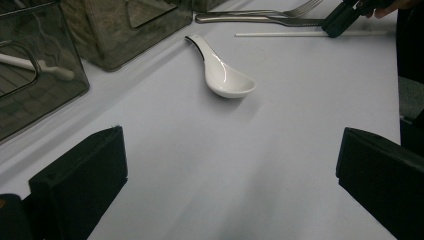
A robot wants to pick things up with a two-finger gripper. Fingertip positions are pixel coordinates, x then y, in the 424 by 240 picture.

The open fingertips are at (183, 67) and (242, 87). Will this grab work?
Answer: No

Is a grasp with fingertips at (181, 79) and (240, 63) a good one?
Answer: Yes

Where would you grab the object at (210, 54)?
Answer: [[190, 78], [229, 64]]

